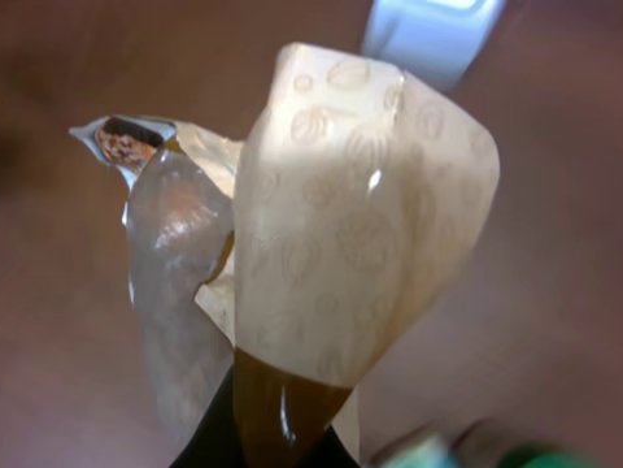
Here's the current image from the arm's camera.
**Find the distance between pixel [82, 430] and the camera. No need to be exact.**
About 32 centimetres.

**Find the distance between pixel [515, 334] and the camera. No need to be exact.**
About 33 centimetres.

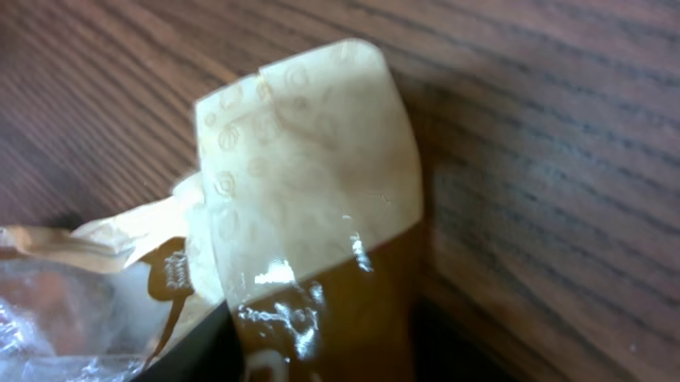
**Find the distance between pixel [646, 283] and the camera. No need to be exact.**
About 8 centimetres.

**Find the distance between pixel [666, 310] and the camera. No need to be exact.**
About 8 centimetres.

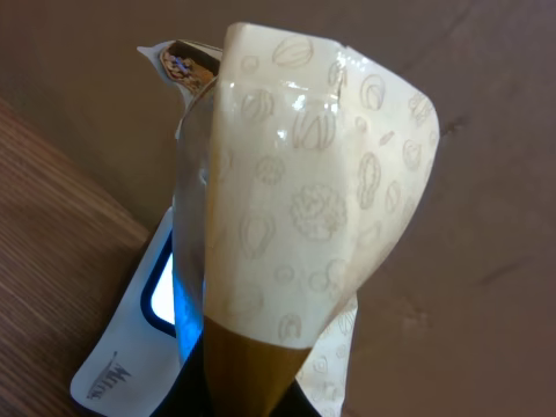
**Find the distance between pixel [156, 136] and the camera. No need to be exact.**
About 30 centimetres.

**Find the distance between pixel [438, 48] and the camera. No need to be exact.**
About 22 centimetres.

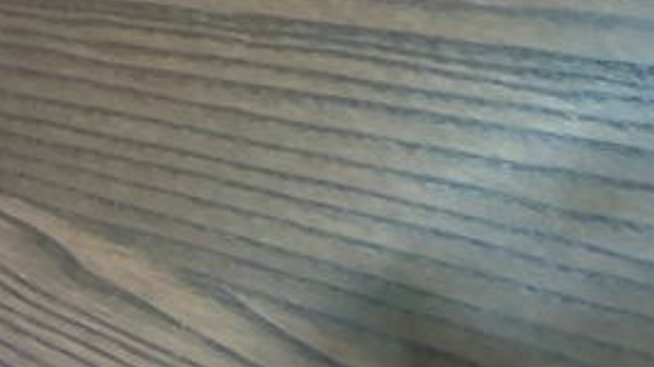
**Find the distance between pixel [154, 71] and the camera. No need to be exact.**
About 25 centimetres.

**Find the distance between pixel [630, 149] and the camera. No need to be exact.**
About 20 centimetres.

